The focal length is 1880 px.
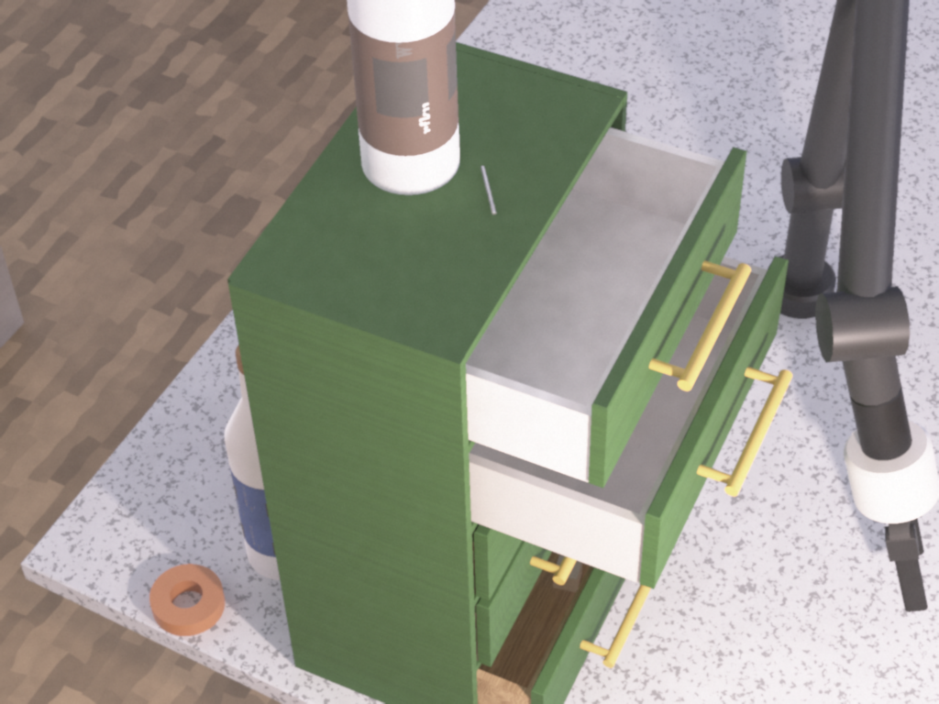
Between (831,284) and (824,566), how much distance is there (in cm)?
34.8

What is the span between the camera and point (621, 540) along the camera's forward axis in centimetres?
141.7

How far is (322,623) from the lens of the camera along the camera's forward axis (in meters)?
1.693

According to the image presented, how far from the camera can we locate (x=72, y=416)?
2912 mm

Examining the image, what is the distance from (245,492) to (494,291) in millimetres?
477

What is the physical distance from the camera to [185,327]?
302.7 centimetres

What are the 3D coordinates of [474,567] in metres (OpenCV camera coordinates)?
(0.004, 0.177, 1.539)

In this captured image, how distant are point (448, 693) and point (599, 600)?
0.547ft

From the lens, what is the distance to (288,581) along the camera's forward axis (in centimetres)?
166.4

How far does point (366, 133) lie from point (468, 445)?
24.5 centimetres

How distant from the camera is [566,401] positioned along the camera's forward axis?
4.375 feet

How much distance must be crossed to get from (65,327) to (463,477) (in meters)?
1.742

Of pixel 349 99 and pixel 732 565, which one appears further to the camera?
pixel 349 99

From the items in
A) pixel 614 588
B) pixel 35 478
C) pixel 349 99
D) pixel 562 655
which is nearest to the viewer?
pixel 562 655

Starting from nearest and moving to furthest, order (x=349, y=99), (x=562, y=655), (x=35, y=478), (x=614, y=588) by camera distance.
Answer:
(x=562, y=655), (x=614, y=588), (x=35, y=478), (x=349, y=99)

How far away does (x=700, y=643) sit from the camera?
5.865 feet

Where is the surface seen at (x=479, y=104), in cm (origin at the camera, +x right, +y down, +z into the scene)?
(0.8, -19.7, 149.7)

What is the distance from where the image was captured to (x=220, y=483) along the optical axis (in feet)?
6.311

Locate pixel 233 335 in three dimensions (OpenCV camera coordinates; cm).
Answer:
(-25.8, -1.9, 205.5)

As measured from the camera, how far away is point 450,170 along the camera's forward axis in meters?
1.436

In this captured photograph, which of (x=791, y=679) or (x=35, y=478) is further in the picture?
(x=35, y=478)

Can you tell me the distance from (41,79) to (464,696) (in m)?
2.083
